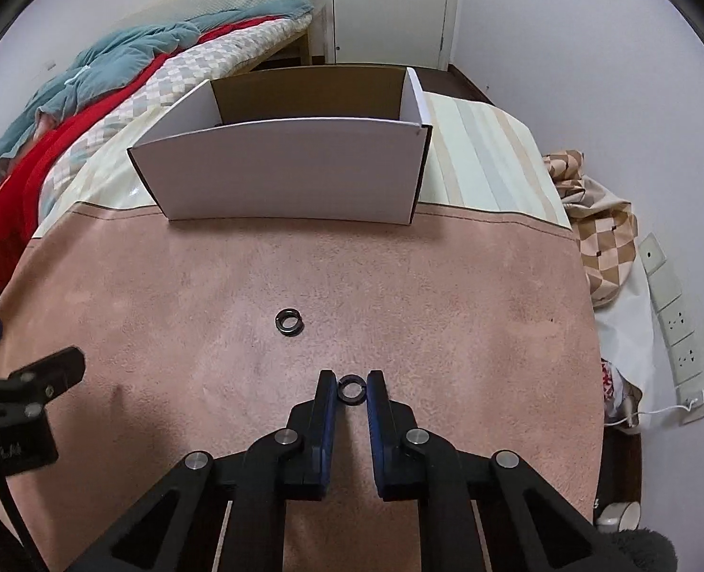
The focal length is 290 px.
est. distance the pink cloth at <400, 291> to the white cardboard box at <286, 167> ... 3.7 in
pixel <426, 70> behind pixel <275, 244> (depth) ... 61.5 in
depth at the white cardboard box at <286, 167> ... 6.0 in
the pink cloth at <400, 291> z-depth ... 6.2 in
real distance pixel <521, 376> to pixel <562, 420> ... 1.5 in
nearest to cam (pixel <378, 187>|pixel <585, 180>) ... pixel <378, 187>
